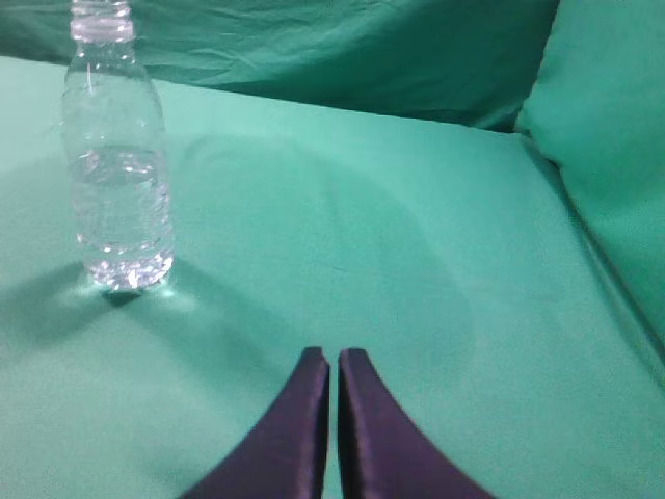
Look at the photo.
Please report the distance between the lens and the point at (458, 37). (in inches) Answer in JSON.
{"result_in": 25.5}
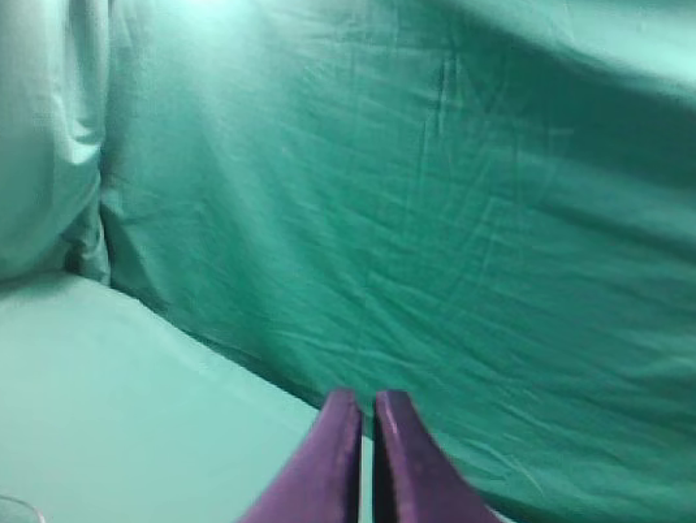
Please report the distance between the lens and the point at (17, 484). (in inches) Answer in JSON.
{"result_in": 23.2}
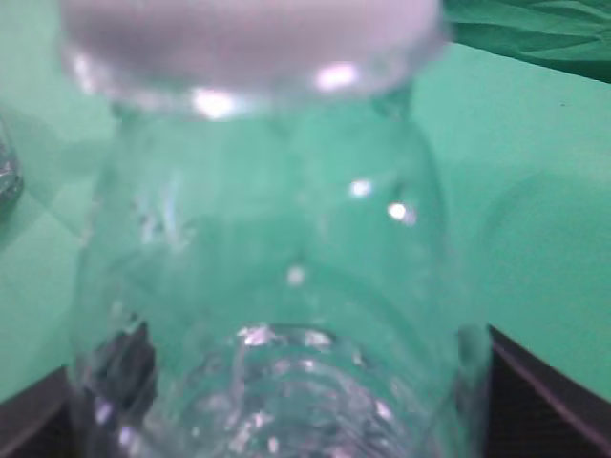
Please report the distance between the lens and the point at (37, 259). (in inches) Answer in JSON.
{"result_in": 9.8}
